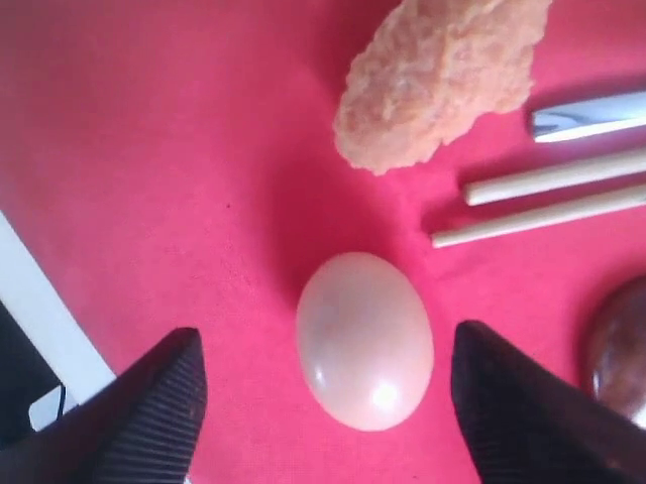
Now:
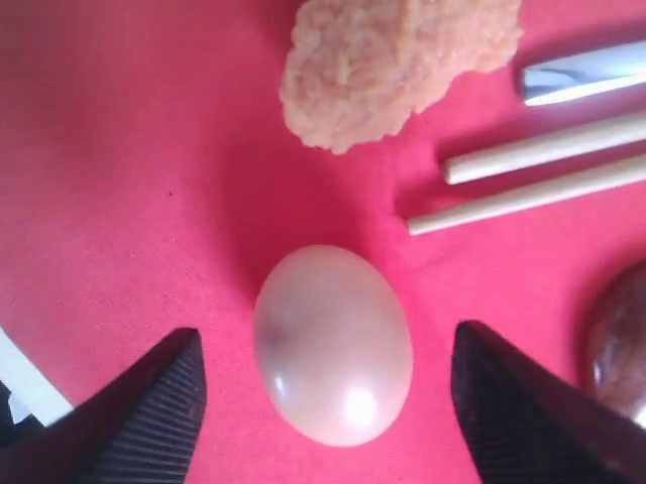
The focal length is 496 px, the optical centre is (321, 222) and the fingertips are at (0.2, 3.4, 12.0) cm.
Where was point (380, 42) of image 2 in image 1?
[419, 87]
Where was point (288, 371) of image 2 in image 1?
[326, 364]
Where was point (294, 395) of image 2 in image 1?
[330, 386]
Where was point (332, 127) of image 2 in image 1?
[375, 153]
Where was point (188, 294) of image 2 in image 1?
[236, 295]
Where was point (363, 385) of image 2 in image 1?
[389, 378]
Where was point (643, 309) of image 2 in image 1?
[637, 320]
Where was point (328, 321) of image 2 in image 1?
[362, 318]
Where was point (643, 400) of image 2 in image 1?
[637, 402]
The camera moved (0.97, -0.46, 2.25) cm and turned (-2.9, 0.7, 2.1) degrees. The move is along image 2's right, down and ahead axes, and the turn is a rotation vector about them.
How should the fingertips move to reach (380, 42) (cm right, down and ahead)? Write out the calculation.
In image 1: (419, 87)
Lens distortion: small
With the camera's turn undone = (419, 87) rotated by (2.9, -0.7, -2.1) degrees = (409, 57)
Disparity in x = 409 - 380 = 29 px
Pixels from centre = 409 - 321 = 88 px
Depth = (focal length × move right - pixels from centre × move ahead) / disparity = (496 × 0.97 - 88 × 2.25) / 29 = (481.12 - 198) / 29 = 283.12 / 29 = 9.8 cm
Right of the camera = (x - centre x) × depth / focal length = (380 - 321) × 9.8 / 496 = 1.2 cm
Down from the camera = (y - centre y) × depth / focal length = (42 - 222) × 9.8 / 496 = -3.6 cm
Offset = (right, down, depth) - fingertips = (1.2, -3.6, 9.8) - (0.2, 3.4, 12.0) = (1.0, -7.0, -2.2) cm
Between the fingers? no
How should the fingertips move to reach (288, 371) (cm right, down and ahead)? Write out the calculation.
In image 1: (326, 364)
Lens distortion: small
With the camera's turn undone = (326, 364) rotated by (2.9, -0.7, -2.1) degrees = (325, 337)
Disparity in x = 325 - 288 = 37 px
Pixels from centre = 325 - 321 = 4 px
Depth = (focal length × move right - pixels from centre × move ahead) / disparity = (496 × 0.97 - 4 × 2.25) / 37 = (481.12 - 9) / 37 = 472.12 / 37 = 12.8 cm
Right of the camera = (x - centre x) × depth / focal length = (288 - 321) × 12.8 / 496 = -0.9 cm
Down from the camera = (y - centre y) × depth / focal length = (371 - 222) × 12.8 / 496 = 3.8 cm
Offset = (right, down, depth) - fingertips = (-0.9, 3.8, 12.8) - (0.2, 3.4, 12.0) = (-1.1, 0.4, 0.8) cm
Between the fingers? maybe
